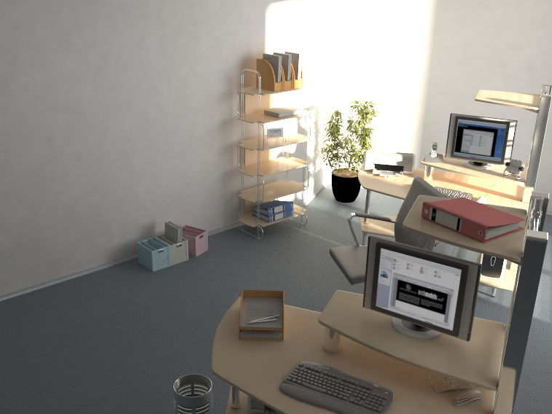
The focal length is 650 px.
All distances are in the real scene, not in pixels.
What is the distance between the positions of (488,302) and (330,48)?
333cm

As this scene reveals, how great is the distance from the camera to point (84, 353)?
14.2 feet

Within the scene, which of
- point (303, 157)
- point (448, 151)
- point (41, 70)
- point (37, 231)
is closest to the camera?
point (41, 70)

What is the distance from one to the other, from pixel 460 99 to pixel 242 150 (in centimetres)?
241

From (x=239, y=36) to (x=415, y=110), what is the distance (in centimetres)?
227

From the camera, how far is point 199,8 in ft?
17.9

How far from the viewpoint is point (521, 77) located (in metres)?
6.58

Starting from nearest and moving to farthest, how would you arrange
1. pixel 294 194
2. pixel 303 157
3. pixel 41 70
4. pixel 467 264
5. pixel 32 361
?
pixel 467 264 → pixel 32 361 → pixel 41 70 → pixel 303 157 → pixel 294 194

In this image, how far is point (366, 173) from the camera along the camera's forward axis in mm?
5719

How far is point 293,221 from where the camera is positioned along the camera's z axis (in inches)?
259

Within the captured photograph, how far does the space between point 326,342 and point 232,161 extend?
3.32 m

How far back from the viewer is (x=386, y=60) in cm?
701

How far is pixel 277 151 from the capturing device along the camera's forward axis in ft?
21.5

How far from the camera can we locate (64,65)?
4811 mm

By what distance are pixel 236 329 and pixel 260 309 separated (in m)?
0.17

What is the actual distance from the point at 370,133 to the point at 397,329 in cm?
411

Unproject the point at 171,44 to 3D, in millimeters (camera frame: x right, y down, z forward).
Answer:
(-864, -1347, 5376)

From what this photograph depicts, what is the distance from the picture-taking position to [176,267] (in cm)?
555

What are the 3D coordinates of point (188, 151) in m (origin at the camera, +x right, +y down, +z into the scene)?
(-0.79, -0.50, 5.80)

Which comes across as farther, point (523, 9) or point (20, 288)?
point (523, 9)

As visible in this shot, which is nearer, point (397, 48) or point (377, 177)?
point (377, 177)

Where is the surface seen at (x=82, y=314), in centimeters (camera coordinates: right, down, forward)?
(-146, 81, 479)

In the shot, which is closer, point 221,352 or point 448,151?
point 221,352
